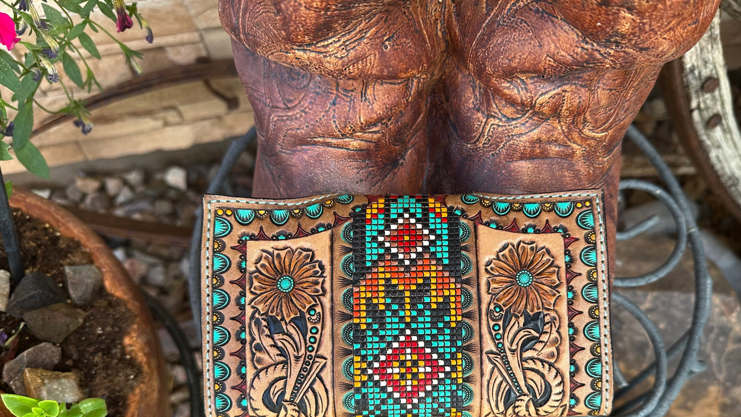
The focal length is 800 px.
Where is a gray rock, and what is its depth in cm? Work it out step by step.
Position in the image: (54, 321)
Edges: (26, 325), (85, 317)
Apparent size = √((85 - 26)² + (325 - 317)²) = 60 px
True size ≈ 3.0 cm
Depth = focal length × true size / apparent size = 800 × 3.0 / 60 = 40.0 cm
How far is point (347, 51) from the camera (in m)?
0.338
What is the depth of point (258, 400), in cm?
36.6
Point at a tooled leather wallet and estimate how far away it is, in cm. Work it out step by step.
Position in the image: (406, 306)
Edges: (204, 310), (608, 303)
Apparent size = √((608 - 204)² + (310 - 303)²) = 404 px
True size ≈ 18.7 cm
Depth = focal length × true size / apparent size = 800 × 18.7 / 404 = 37.0 cm
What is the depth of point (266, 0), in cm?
32.0
